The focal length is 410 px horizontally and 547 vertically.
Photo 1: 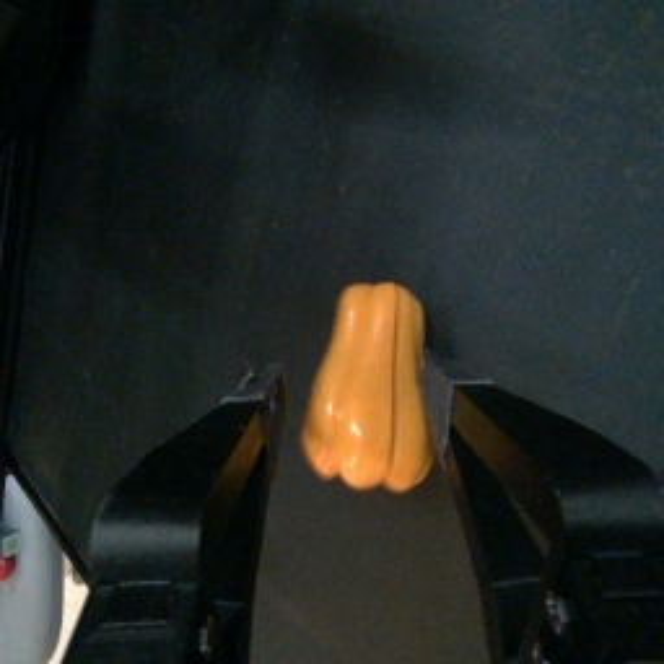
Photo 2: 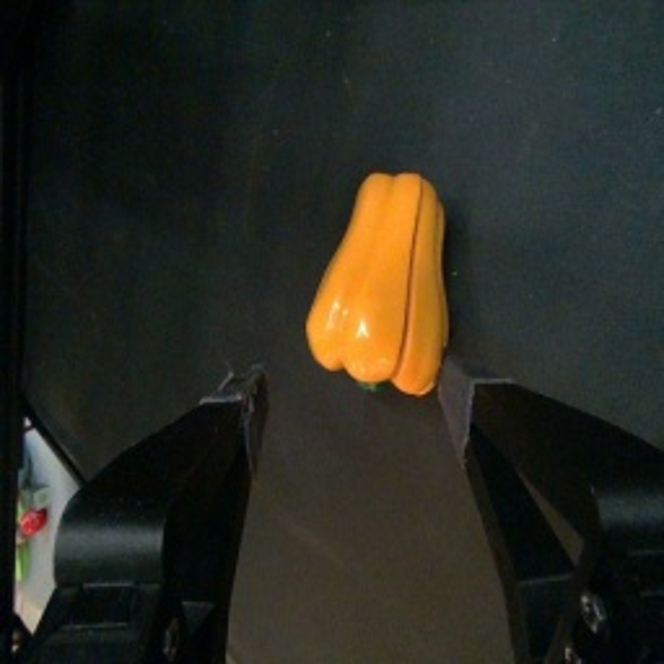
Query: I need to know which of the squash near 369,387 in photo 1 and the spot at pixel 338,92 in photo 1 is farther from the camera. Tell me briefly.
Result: Probably the spot at pixel 338,92 in photo 1.
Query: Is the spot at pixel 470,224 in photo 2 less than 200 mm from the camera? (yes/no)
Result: Yes
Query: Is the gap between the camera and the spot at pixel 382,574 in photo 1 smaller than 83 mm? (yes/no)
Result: No
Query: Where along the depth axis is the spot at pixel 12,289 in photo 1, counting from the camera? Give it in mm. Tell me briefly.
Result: About 307 mm from the camera.
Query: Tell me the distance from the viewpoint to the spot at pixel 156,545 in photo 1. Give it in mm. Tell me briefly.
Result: I'd say 70 mm.
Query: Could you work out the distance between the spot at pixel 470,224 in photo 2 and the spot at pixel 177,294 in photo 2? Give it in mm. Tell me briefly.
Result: The distance is about 163 mm.
